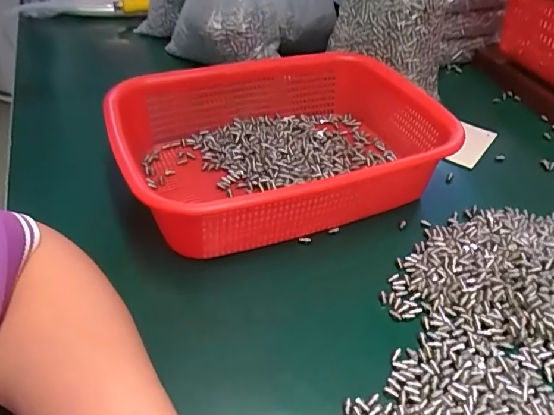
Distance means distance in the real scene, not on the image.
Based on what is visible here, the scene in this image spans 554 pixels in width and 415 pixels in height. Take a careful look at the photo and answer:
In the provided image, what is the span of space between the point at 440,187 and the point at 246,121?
0.708 feet

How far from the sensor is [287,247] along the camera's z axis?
39.6 centimetres

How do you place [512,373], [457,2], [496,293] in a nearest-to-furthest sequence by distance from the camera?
[512,373] → [496,293] → [457,2]

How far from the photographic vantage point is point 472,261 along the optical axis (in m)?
0.369

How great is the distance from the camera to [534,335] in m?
0.326

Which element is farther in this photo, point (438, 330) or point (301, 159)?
point (301, 159)

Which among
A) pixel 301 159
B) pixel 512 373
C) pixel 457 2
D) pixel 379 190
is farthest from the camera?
pixel 457 2

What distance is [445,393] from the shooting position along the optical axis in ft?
0.965

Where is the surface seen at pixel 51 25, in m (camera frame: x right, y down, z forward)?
(-0.390, -0.316, 0.832)

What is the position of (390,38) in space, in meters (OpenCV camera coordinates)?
(0.134, -0.201, 0.557)

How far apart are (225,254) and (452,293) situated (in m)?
0.178

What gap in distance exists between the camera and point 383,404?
28.9 cm

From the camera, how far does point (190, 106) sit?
0.502m

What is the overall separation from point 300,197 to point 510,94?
1.376 ft

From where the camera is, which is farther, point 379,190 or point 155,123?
point 155,123

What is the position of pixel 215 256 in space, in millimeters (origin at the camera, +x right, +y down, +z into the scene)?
(-49, 39, 378)

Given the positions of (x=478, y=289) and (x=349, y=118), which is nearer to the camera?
(x=478, y=289)

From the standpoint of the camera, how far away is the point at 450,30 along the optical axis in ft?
2.118

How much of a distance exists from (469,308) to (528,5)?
452 millimetres

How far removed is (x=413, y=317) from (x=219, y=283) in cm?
14.7

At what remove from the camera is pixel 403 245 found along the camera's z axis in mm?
403

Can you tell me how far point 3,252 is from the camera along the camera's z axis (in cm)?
26.5

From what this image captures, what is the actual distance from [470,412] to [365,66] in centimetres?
37.5
